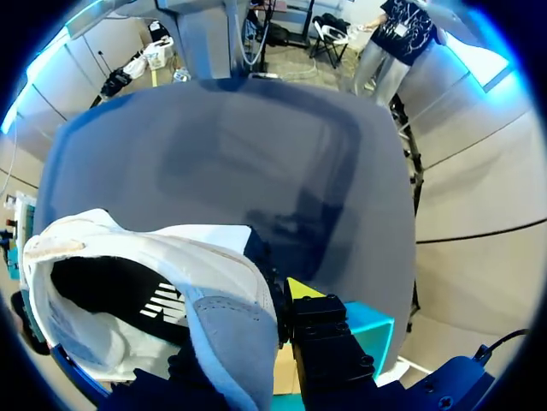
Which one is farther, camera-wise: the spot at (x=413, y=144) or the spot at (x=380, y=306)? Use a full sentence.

When the spot at (x=413, y=144) and the spot at (x=380, y=306) are compared by camera distance, the farther is the spot at (x=413, y=144).

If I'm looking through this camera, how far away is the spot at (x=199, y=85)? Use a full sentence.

From where the picture was taken, the spot at (x=199, y=85) is about 441 millimeters away.

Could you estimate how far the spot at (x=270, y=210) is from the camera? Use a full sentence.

From the viewpoint of this photo, the spot at (x=270, y=210) is 391 millimeters away.

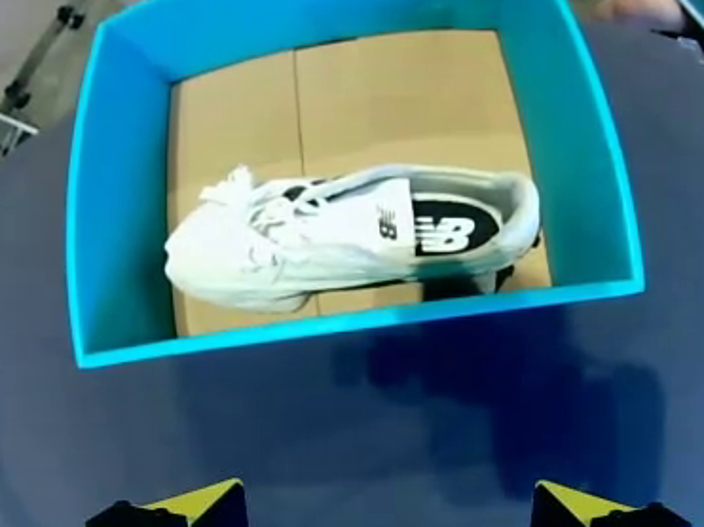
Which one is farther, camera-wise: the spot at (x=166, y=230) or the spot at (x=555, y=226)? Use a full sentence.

When the spot at (x=166, y=230) and the spot at (x=555, y=226) are compared by camera distance, the farther is the spot at (x=166, y=230).

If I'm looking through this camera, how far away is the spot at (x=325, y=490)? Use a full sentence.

From where the picture was taken, the spot at (x=325, y=490) is about 330 millimeters away.

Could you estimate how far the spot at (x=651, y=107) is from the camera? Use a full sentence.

From the viewpoint of this photo, the spot at (x=651, y=107) is 340 millimeters away.

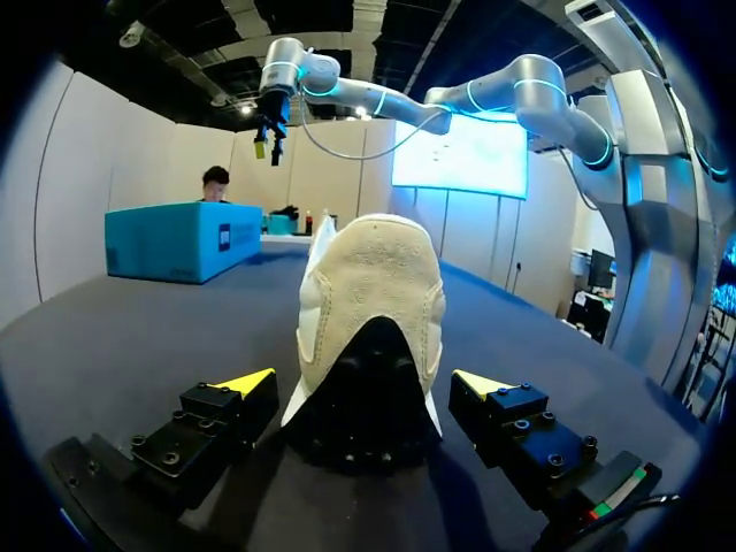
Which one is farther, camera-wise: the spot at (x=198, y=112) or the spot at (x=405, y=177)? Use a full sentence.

When the spot at (x=198, y=112) and the spot at (x=405, y=177) are compared by camera distance, the farther is the spot at (x=198, y=112).

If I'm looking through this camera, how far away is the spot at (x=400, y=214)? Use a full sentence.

From where the picture was taken, the spot at (x=400, y=214) is about 2183 millimeters away.

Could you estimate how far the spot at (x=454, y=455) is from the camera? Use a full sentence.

From the viewpoint of this photo, the spot at (x=454, y=455) is 109 millimeters away.

